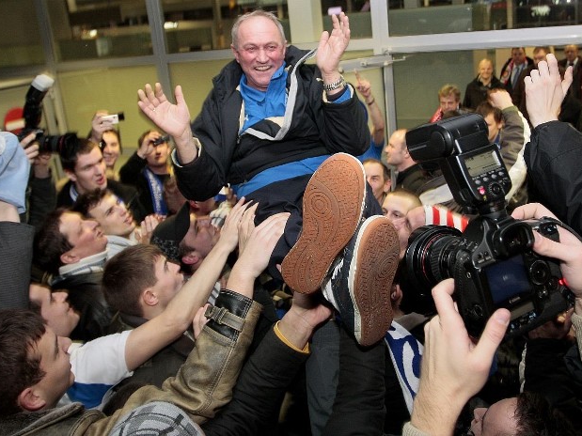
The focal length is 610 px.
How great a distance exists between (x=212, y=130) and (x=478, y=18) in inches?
97.9

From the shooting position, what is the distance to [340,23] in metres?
2.13

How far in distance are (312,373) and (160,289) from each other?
26.6 inches

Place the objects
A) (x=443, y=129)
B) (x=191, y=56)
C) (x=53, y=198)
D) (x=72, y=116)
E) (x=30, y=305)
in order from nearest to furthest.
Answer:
(x=443, y=129) < (x=30, y=305) < (x=53, y=198) < (x=191, y=56) < (x=72, y=116)

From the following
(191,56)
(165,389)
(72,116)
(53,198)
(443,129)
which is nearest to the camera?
(443,129)

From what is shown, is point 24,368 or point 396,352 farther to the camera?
point 396,352

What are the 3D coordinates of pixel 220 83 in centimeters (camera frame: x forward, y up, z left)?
(233, 51, 27)

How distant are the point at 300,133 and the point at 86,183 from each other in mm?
1800

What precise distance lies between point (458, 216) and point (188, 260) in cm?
120

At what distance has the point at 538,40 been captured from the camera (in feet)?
12.2

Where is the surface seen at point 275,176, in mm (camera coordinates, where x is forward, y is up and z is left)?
(2232, 153, 55)

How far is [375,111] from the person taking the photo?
12.3 feet

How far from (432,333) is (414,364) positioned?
0.60 m

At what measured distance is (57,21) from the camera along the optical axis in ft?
19.6

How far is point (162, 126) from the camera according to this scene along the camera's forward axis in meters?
1.95

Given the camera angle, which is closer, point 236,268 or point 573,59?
point 236,268

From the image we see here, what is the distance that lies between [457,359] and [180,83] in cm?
463

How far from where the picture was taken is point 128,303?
212 centimetres

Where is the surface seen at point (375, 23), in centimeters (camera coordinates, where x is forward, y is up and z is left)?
(424, 135, -59)

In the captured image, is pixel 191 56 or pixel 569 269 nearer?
pixel 569 269

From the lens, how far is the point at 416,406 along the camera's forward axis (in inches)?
45.1

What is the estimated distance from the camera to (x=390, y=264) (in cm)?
149

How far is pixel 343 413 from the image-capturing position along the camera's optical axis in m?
1.43
